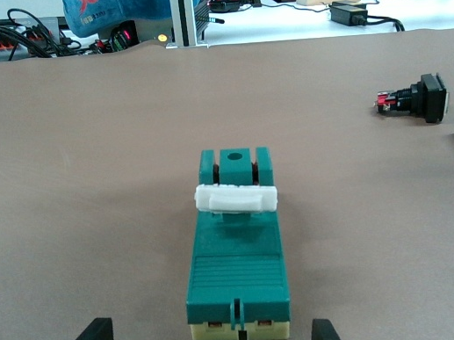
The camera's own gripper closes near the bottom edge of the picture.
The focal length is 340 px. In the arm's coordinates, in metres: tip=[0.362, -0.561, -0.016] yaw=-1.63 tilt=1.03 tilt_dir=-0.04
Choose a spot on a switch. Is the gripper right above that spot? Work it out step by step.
Switch: pixel (238, 259)
Where the gripper would land: (212, 338)
Error right in the picture ≈ 0.015 m
Error up in the picture ≈ 0.016 m
Picture right, in the arm's axes = (cos(yaw), sin(yaw)) = (cos(-1.63), sin(-1.63)) = (-0.059, -0.998)
Picture up, in the arm's axes = (-sin(yaw), cos(yaw)) = (0.998, -0.059)
Move = error right × picture right + error up × picture up = 0.015 × (-0.059, -0.998) + 0.016 × (0.998, -0.059) = (0.015, -0.016) m
Goal = tip + move = (0.362, -0.561) + (0.015, -0.016) = (0.377, -0.577) m
Distance to move = √(0.015² + (-0.016)²) = 0.022 m
Lined up (within 0.02 m)? 0.022 ≥ 0.02, so no
